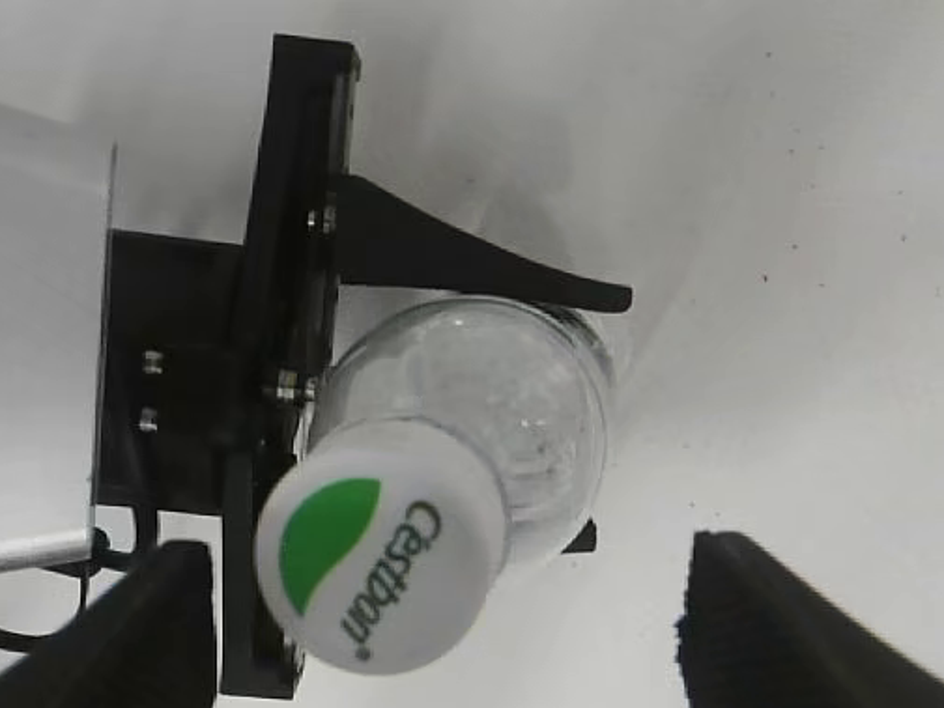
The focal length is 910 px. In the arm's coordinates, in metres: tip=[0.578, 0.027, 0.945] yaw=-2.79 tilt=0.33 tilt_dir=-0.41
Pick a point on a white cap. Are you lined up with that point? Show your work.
White cap: at (384, 542)
Going straight down, the gripper lands at: (451, 606)
Offset right in the image ≈ -0.008 m
Offset up in the image ≈ 0.010 m
Image right, in the arm's axes = (cos(yaw), sin(yaw)) = (cos(-2.79), sin(-2.79)) = (-0.939, -0.344)
Image up, in the arm's axes = (-sin(yaw), cos(yaw)) = (0.344, -0.939)
Move = offset right × image right + offset up × image up = -0.008 × (-0.939, -0.344) + 0.010 × (0.344, -0.939) = (0.011, -0.007) m
New position = tip + move = (0.578, 0.027) + (0.011, -0.007) = (0.589, 0.020) m
Distance to move = √(0.011² + (-0.007)²) = 0.013 m
Lined up (within 0.02 m)? 0.013 < 0.02, so yes
